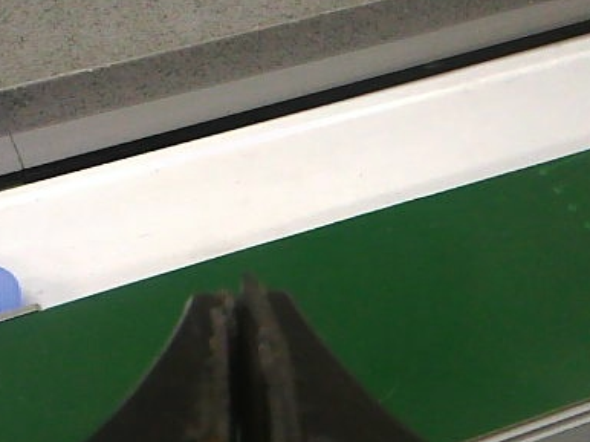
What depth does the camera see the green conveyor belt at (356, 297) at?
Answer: 16.5 inches.
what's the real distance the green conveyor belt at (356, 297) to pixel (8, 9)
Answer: 15.1 inches.
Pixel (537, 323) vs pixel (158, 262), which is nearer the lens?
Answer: Pixel (537, 323).
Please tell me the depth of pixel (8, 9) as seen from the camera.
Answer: 23.3 inches.
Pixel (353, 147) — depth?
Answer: 23.4 inches.
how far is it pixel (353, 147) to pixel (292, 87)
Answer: 3.0 inches.
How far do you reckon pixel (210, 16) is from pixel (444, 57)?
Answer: 8.5 inches.
